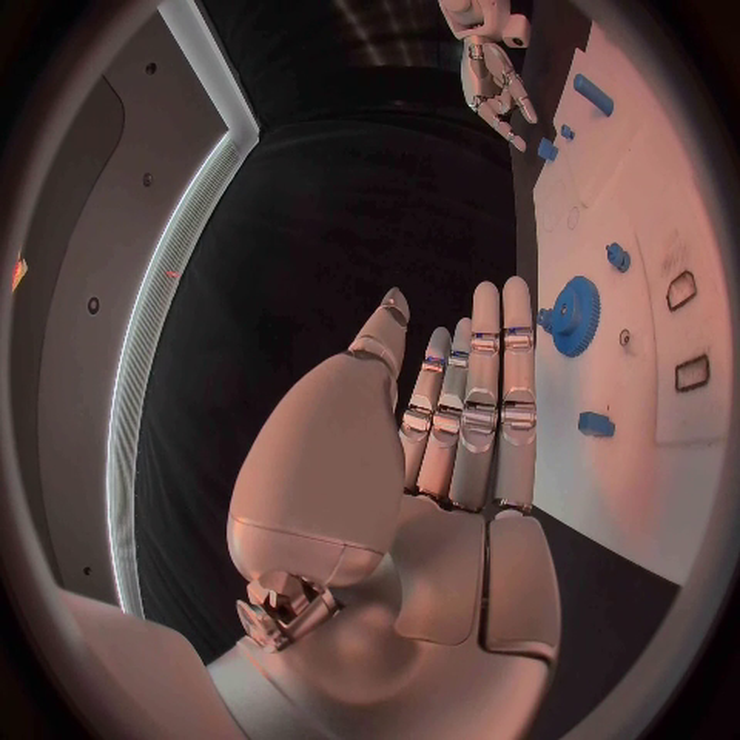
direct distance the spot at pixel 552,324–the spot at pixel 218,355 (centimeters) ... 94.9
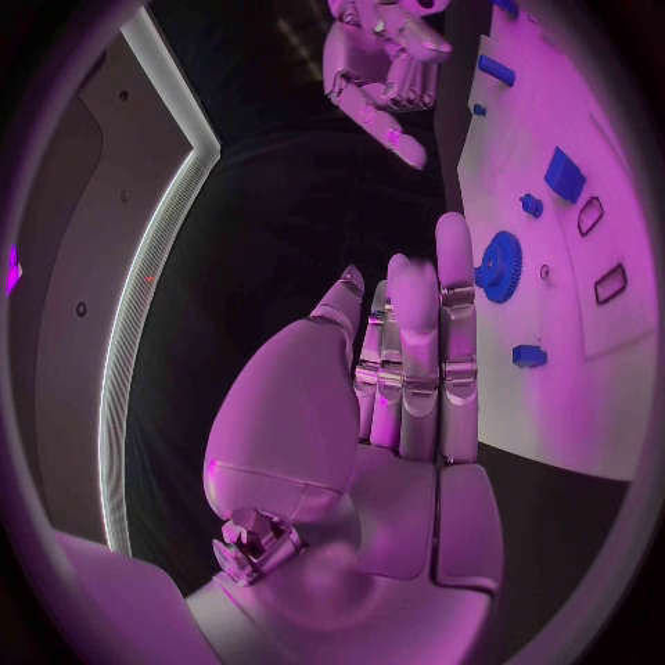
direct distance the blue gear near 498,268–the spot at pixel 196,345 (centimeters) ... 95.1
